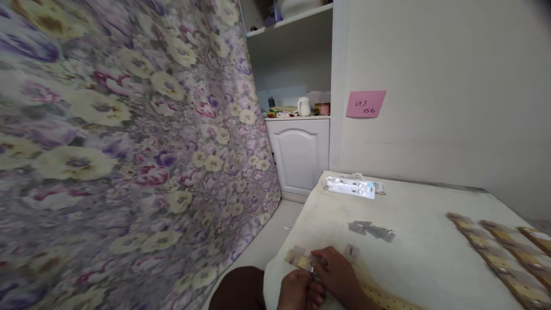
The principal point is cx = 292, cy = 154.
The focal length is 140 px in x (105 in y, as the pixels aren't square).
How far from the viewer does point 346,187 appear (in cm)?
65.4

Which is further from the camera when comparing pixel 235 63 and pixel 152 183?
pixel 235 63

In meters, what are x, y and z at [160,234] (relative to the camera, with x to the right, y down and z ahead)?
(-0.451, 0.362, 0.476)

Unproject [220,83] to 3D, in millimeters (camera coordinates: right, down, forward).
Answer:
(-329, -418, 628)

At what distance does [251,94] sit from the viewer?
71.8 centimetres

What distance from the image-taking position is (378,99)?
596mm

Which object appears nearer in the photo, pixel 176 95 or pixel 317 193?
pixel 176 95

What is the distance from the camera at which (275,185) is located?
3.509ft

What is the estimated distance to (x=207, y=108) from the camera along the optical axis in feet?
1.880

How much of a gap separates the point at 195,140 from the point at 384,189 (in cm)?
87.4

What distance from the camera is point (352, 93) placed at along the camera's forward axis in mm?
614

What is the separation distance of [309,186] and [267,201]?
0.353m

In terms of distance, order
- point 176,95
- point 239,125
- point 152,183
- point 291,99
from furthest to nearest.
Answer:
point 291,99, point 239,125, point 176,95, point 152,183

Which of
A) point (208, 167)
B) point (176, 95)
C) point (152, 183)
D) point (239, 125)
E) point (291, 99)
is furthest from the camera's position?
point (291, 99)

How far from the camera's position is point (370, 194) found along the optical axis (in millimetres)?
616

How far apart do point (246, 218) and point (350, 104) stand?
41.30 inches

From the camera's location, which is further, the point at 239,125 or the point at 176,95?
the point at 239,125

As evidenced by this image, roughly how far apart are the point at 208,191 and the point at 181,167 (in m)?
0.193

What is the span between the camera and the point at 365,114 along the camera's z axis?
0.636 m

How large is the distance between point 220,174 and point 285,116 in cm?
55.2

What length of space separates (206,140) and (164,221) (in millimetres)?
399

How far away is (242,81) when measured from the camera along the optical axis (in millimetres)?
683

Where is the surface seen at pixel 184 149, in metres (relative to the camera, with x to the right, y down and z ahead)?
(-0.394, -0.018, 0.503)
